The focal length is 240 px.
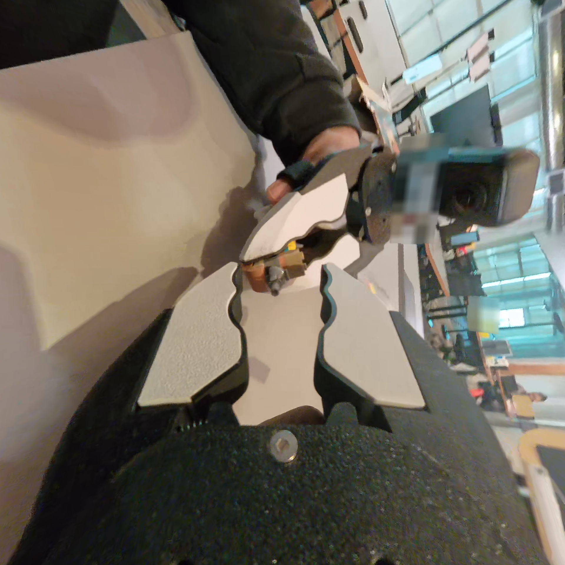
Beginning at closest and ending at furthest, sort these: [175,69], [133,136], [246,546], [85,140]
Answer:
1. [246,546]
2. [85,140]
3. [133,136]
4. [175,69]

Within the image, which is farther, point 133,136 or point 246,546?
point 133,136

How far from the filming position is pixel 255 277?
145 millimetres

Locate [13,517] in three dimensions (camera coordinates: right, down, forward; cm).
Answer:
(-10.7, 9.4, 9.5)

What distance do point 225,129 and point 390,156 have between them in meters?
0.16

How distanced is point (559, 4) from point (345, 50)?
15.705 feet

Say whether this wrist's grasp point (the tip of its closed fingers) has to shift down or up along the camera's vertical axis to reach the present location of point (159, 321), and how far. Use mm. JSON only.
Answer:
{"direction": "down", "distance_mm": 24}

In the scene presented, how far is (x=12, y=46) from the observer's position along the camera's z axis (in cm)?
12.8

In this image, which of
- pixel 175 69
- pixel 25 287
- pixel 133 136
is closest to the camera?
pixel 25 287

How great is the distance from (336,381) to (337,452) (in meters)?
0.02

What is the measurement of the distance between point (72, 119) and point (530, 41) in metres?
7.31

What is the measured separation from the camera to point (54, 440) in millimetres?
107

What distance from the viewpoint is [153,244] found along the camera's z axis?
16.1cm

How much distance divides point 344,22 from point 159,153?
1902 mm

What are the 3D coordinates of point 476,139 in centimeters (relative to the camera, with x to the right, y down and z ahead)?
(355.3, -261.4, 434.6)

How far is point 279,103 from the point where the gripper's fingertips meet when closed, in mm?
185

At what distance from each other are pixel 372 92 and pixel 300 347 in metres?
0.57

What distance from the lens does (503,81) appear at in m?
4.60

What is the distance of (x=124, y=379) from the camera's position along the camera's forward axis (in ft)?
0.22

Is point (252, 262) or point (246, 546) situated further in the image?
point (252, 262)

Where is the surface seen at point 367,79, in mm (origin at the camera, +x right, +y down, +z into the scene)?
(556, -1325, 1548)

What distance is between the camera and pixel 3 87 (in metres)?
0.12

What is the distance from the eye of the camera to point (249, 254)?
146 mm

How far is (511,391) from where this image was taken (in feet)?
14.58

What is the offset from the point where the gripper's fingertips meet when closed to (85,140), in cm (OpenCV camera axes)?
(-12.0, -7.7, 0.1)

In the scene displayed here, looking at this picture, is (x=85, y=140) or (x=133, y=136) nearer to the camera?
(x=85, y=140)

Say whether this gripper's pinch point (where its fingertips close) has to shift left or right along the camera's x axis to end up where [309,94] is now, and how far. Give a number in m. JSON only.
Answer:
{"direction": "right", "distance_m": 0.025}
